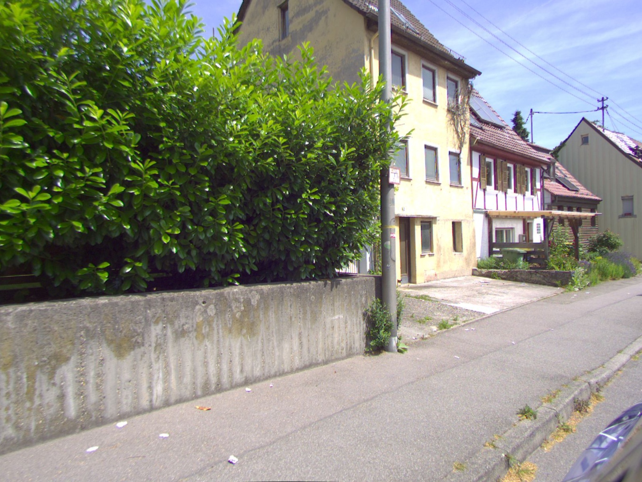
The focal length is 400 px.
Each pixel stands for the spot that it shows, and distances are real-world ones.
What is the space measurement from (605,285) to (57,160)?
15150 mm

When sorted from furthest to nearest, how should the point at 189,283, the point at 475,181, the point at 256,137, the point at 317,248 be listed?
the point at 475,181 → the point at 317,248 → the point at 189,283 → the point at 256,137

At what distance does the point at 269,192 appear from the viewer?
12.3 ft

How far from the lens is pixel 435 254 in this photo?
1280 cm

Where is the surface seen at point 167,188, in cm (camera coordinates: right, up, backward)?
(-124, 41, -314)

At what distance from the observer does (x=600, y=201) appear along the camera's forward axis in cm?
2480

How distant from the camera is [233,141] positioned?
11.2 feet

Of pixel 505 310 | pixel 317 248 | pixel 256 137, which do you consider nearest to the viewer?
pixel 256 137

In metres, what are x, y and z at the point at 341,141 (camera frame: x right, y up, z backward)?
(0.21, 1.02, -4.26)

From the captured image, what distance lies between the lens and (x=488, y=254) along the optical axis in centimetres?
1556

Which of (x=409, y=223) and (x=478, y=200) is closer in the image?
(x=409, y=223)

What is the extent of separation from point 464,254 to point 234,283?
37.4ft

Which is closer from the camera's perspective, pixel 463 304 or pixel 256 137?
pixel 256 137

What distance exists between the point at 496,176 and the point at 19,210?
1665 cm

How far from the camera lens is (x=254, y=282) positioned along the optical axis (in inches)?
173

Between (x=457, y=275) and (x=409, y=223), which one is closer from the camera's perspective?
(x=409, y=223)

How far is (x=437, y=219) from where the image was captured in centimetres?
1296

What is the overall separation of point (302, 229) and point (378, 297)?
17.1 feet

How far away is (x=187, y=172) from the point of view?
3157mm

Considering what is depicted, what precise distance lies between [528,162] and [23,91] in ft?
64.4

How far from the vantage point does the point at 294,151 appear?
151 inches

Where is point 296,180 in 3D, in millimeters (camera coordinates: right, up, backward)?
(-240, 567, -3835)

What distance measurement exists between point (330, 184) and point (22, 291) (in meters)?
2.93
